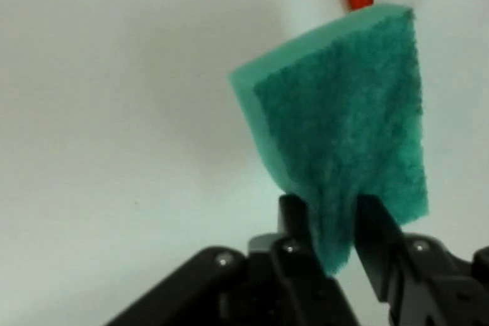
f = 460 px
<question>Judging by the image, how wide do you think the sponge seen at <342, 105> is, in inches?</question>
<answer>2.2 inches.</answer>
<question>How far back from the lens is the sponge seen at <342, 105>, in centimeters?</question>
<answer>14.9 centimeters.</answer>
